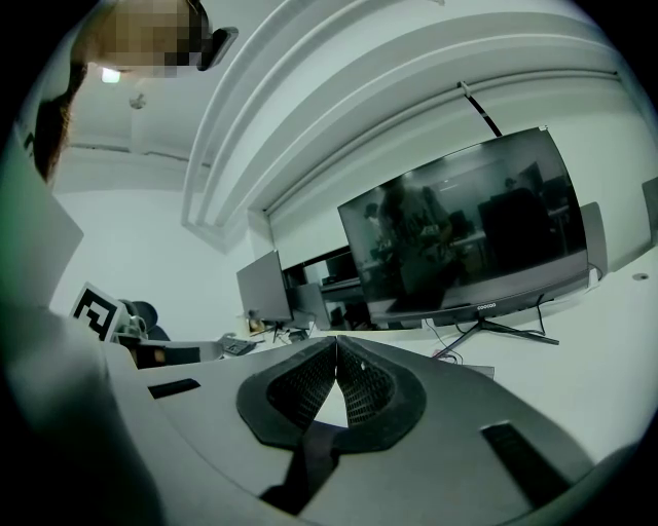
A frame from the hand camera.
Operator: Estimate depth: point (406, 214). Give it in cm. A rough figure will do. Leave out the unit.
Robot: 34
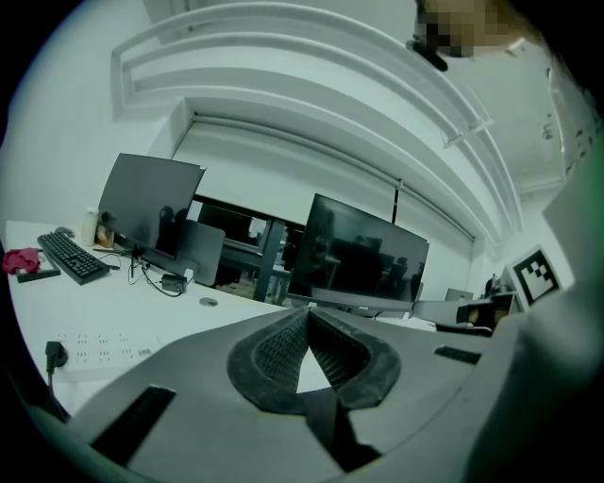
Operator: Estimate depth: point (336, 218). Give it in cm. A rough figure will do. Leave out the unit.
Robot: 47
